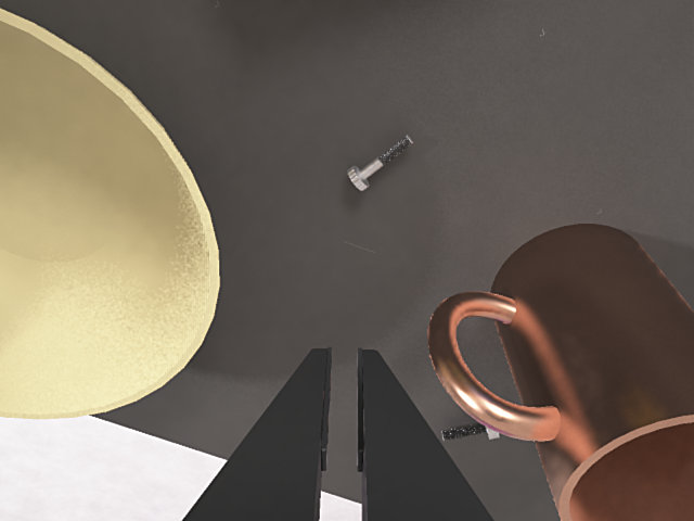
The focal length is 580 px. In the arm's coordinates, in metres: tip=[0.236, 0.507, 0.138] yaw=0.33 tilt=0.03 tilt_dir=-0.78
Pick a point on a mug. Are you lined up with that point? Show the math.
Mug: pixel (587, 371)
Spot straight below the gripper: (345, 135)
Offset right in the image ≈ 0.076 m
Offset up in the image ≈ -0.045 m
Image right, in the arm's axes = (cos(yaw), sin(yaw)) = (cos(0.33), sin(0.33)) = (0.946, 0.324)
Image up, in the arm's axes = (-sin(yaw), cos(yaw)) = (-0.324, 0.946)
Move = offset right × image right + offset up × image up = 0.076 × (0.946, 0.324) + (-0.045) × (-0.324, 0.946) = (0.086, -0.018) m
New position = tip + move = (0.236, 0.507) + (0.086, -0.018) = (0.322, 0.489) m
Length of the move = √(0.086² + (-0.018)²) = 0.088 m
Lined up (within 0.02 m)? 0.088 ≥ 0.02, so no
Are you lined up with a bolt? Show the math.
Bolt: pixel (376, 164)
Spot straight below the gripper: (345, 135)
Offset right in the image ≈ 0.012 m
Offset up in the image ≈ -0.008 m
Image right, in the arm's axes = (cos(yaw), sin(yaw)) = (cos(0.33), sin(0.33)) = (0.946, 0.324)
Image up, in the arm's axes = (-sin(yaw), cos(yaw)) = (-0.324, 0.946)
Move = offset right × image right + offset up × image up = 0.012 × (0.946, 0.324) + (-0.008) × (-0.324, 0.946) = (0.014, -0.004) m
New position = tip + move = (0.236, 0.507) + (0.014, -0.004) = (0.250, 0.503) m
Length of the move = √(0.014² + (-0.004)²) = 0.015 m
Lined up (within 0.02 m)? 0.015 < 0.02, so yes
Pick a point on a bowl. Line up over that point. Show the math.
Bowl: pixel (91, 237)
Spot straight below the gripper: (345, 135)
Offset right in the image ≈ -0.099 m
Offset up in the image ≈ -0.043 m
Image right, in the arm's axes = (cos(yaw), sin(yaw)) = (cos(0.33), sin(0.33)) = (0.946, 0.324)
Image up, in the arm's axes = (-sin(yaw), cos(yaw)) = (-0.324, 0.946)
Move = offset right × image right + offset up × image up = -0.099 × (0.946, 0.324) + (-0.043) × (-0.324, 0.946) = (-0.080, -0.073) m
New position = tip + move = (0.236, 0.507) + (-0.080, -0.073) = (0.156, 0.434) m
Length of the move = √((-0.080)² + (-0.073)²) = 0.108 m
Lined up before the move (within 0.02 m)? 0.108 ≥ 0.02, so no
